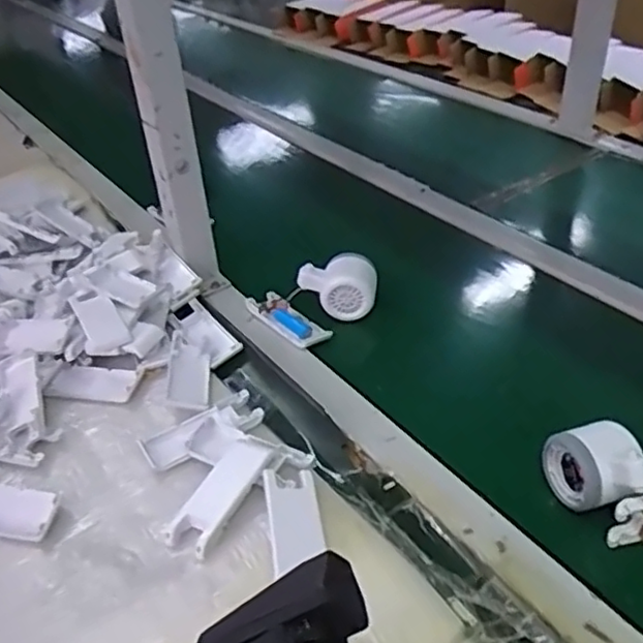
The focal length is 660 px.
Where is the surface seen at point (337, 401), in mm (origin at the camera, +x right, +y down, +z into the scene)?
(15, 73, 607)

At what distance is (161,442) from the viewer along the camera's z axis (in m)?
0.567

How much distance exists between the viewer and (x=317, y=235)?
0.938m

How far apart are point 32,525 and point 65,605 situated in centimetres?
7.7

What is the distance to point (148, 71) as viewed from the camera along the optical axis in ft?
2.151

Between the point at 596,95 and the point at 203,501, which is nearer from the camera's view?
the point at 203,501

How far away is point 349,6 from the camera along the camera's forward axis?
1735 mm

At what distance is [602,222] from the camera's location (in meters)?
1.235

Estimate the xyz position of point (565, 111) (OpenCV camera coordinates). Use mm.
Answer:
(394, -339, 1070)

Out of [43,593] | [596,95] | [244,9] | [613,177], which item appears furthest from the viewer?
[244,9]

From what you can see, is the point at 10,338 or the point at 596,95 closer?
the point at 10,338

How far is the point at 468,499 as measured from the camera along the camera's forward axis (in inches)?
20.26

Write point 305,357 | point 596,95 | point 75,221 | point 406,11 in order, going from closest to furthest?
point 305,357, point 75,221, point 596,95, point 406,11

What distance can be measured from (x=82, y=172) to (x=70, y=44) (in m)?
1.833

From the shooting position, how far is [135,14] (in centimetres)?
64.8

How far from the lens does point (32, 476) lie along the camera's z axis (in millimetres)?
558

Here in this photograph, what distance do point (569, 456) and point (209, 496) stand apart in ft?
0.905

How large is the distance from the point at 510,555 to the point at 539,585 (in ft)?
0.091

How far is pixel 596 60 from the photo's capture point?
1026mm

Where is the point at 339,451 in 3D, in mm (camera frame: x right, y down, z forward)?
(15, 110, 560)

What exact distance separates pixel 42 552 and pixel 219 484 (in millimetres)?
138

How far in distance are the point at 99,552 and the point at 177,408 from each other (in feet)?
0.467

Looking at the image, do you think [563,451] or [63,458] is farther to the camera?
[63,458]
